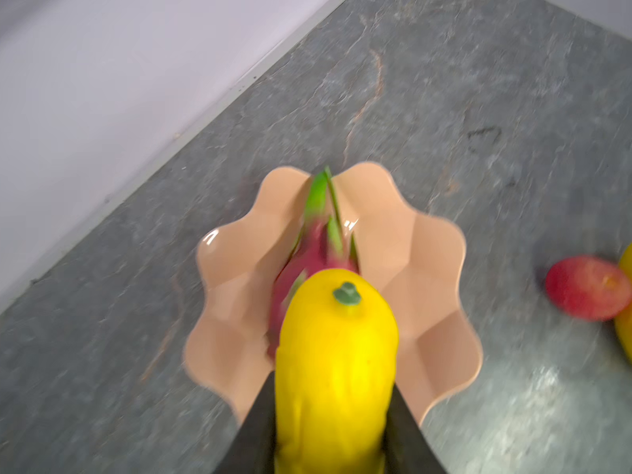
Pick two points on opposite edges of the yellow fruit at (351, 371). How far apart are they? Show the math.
Physical span ≈ 3.1 cm
Opposite edges: (275, 371), (395, 371)
Span in the image = 395 - 275 = 120 px
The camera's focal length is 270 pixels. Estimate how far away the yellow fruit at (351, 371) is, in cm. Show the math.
Depth = focal length · physical span / span in the image = 270 · 3.1 / 120 = 7.0 cm
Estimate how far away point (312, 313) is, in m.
0.067
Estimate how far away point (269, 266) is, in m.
0.291
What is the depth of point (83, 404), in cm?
29.2
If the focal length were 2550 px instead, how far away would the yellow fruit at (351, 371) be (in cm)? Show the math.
Depth = focal length · physical span / span in the image = 2550 · 3.1 / 120 = 65.9 cm
